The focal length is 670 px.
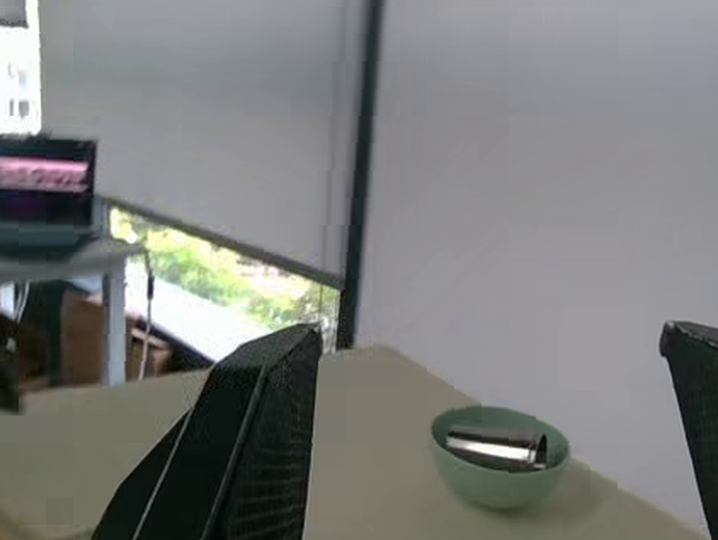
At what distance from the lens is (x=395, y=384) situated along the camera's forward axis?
843mm

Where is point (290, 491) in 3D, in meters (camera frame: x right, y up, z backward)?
(-0.008, -0.027, -0.080)

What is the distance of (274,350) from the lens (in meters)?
0.086

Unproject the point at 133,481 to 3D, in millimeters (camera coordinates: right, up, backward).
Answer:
(-22, -21, -65)

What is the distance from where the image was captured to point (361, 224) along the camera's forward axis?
114.9 cm

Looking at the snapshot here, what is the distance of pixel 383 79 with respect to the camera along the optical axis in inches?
42.21

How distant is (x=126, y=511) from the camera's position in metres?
0.062

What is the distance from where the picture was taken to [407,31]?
102.2 cm

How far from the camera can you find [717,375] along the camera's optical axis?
0.271 feet

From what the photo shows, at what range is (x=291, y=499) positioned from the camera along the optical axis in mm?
81

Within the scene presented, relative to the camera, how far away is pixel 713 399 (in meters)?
0.083

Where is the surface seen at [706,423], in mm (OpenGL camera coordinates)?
(46, -20, -85)
